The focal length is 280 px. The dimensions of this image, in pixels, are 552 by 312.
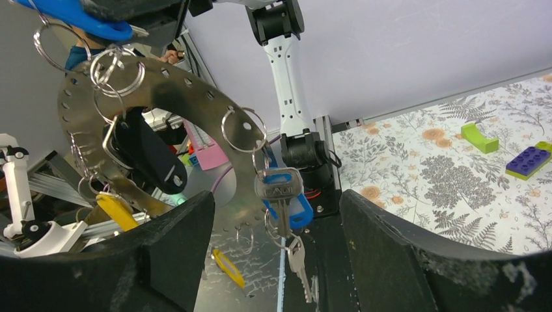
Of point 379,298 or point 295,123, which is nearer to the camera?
point 379,298

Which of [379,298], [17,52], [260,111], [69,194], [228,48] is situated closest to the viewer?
[379,298]

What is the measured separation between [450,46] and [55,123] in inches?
93.78

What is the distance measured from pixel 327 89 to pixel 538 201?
1.798ft

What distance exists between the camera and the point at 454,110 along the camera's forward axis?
68.1cm

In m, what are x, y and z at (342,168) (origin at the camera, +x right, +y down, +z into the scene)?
(0.151, 0.021, 0.667)

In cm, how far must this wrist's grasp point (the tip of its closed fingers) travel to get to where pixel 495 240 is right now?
43.0

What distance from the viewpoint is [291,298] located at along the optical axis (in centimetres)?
45.7

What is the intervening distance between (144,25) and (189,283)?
143 mm

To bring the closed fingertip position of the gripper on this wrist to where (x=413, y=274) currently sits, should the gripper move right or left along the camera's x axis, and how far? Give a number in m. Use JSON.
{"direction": "right", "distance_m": 0.034}

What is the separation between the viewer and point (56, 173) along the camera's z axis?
195.2 centimetres

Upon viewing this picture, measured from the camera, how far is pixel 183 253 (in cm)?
10.1

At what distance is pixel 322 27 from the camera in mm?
731

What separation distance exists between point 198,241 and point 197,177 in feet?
2.580

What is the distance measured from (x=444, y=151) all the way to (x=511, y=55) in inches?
15.80

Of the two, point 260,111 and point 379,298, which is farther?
point 260,111

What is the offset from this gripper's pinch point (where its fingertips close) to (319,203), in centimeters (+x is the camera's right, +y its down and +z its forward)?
(8.7, 7.4, 43.7)

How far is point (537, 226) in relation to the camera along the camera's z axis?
408 mm

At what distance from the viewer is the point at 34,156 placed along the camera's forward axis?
1.800m

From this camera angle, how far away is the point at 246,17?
0.725m

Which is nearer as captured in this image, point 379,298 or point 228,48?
point 379,298

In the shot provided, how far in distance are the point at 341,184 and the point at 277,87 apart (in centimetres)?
25.4

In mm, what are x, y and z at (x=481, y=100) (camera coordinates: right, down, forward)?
(490, -143, 674)

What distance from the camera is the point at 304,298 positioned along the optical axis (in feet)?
1.465

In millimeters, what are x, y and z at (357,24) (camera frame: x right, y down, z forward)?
(201, -347, 720)

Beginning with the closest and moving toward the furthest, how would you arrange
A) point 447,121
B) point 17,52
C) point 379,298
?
1. point 379,298
2. point 447,121
3. point 17,52

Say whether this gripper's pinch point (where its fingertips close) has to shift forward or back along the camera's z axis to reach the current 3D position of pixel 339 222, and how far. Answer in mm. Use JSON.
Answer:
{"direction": "forward", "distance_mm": 394}
